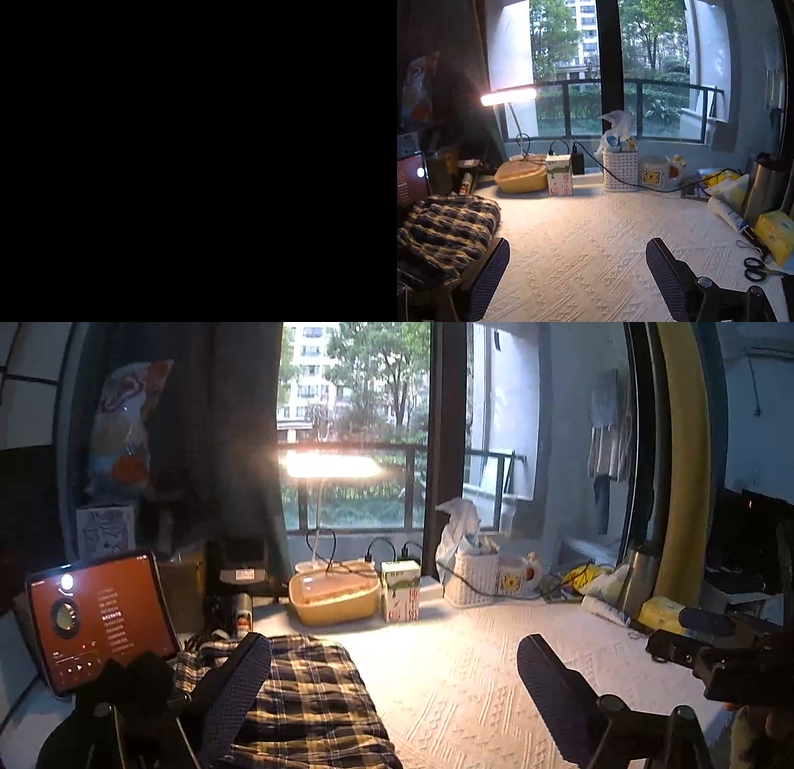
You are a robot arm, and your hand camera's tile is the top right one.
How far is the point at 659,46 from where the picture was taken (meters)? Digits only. 2.302
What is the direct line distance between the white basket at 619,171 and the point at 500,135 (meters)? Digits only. 0.407
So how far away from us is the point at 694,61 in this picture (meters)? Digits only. 2.377
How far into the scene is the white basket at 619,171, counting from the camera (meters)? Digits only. 0.551
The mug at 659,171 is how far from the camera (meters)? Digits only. 0.545
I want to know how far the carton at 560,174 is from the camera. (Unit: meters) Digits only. 0.542
